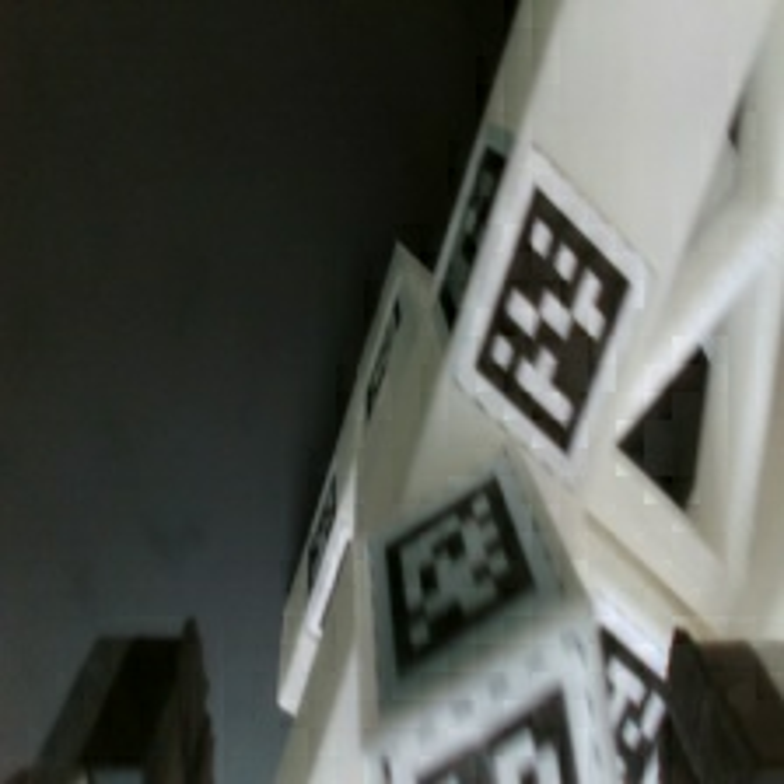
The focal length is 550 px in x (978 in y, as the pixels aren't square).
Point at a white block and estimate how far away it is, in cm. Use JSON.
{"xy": [484, 656], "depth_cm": 7.0}
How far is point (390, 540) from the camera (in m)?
0.094
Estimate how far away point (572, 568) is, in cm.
7.5
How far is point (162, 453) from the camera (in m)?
0.201
